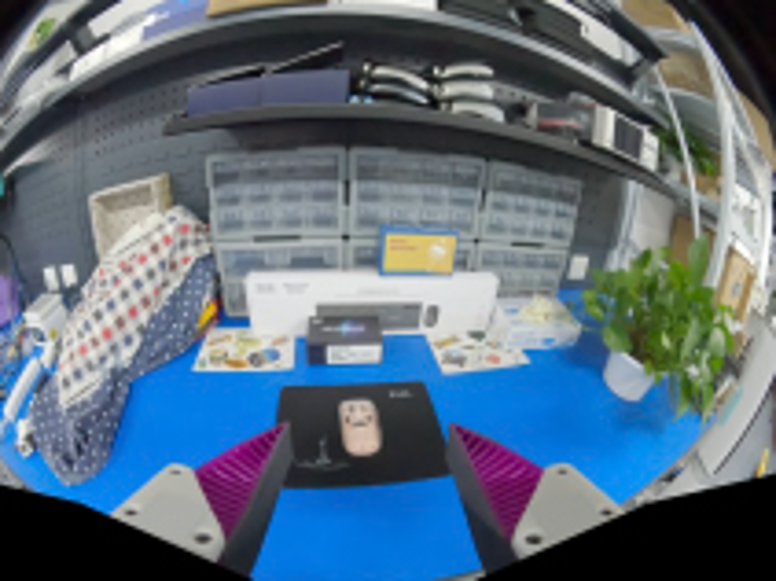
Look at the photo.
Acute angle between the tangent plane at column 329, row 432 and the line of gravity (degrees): 90
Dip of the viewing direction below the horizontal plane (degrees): 27
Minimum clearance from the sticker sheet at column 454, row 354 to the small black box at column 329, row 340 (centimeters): 11.4
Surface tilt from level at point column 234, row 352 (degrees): 1
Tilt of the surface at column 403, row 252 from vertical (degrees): 2
